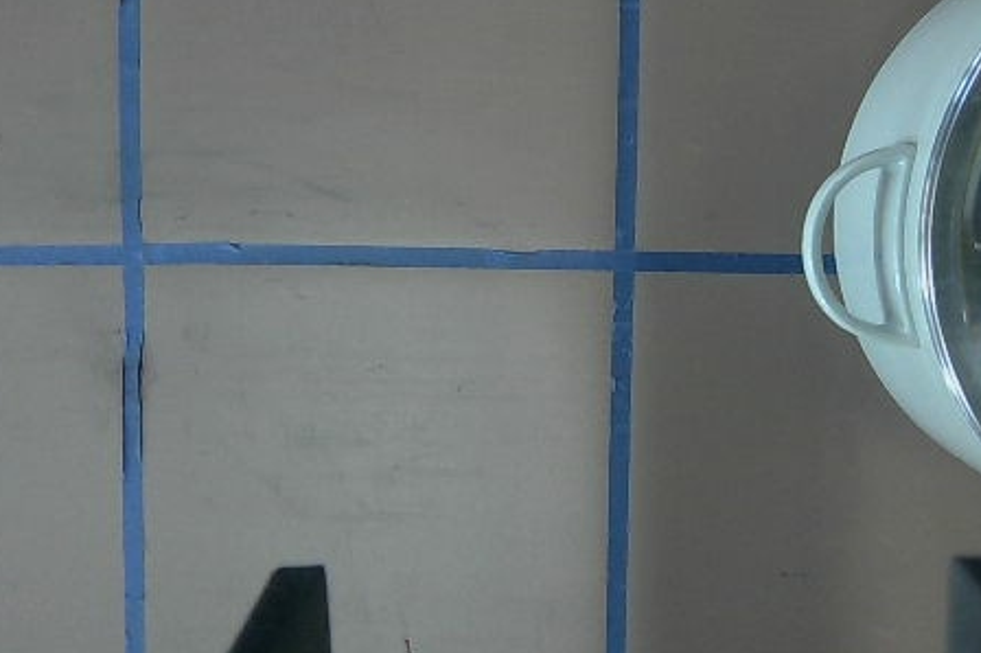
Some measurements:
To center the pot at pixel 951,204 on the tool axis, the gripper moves 12.8 centimeters right and 4.2 centimeters up.
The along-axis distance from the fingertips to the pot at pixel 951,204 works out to 20.0 centimeters.
